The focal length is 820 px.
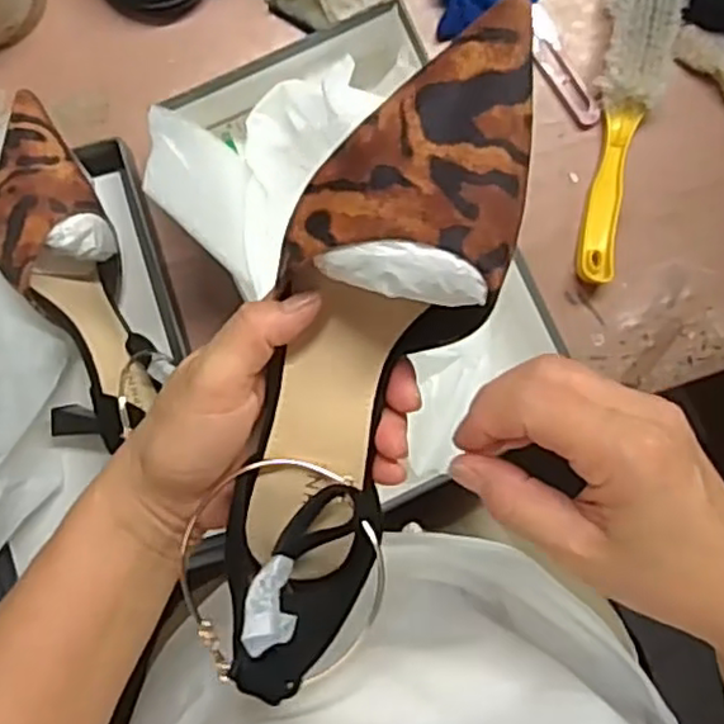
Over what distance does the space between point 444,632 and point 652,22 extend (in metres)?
0.46

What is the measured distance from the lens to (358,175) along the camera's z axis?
283 millimetres

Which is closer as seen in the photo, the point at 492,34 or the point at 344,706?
the point at 492,34

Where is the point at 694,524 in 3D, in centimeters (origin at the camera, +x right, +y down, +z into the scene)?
(11.5, 5.6, 28.0)

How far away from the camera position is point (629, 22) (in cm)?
58.7

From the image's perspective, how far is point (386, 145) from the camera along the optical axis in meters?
0.28

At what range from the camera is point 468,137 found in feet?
0.88

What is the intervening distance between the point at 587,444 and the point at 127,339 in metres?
0.38

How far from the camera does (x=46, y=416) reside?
579 mm

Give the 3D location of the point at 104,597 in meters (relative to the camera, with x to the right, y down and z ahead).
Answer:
(-0.105, 0.096, 0.338)

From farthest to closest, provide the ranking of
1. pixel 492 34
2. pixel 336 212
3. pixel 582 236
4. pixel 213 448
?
pixel 582 236, pixel 213 448, pixel 336 212, pixel 492 34

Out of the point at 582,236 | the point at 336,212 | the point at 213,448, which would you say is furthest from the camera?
the point at 582,236

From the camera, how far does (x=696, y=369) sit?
0.62 metres

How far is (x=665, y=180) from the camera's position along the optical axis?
2.044ft

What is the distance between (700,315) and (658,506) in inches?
15.34

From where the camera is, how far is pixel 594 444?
0.28 m

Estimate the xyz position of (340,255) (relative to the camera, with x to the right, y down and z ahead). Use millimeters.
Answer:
(-7, -38, 292)

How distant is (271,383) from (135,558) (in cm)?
9.3

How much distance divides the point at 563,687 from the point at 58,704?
8.12 inches

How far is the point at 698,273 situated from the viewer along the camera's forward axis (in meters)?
0.61

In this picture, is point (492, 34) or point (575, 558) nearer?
point (492, 34)

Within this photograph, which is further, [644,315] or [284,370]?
[644,315]

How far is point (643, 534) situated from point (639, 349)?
36.3cm
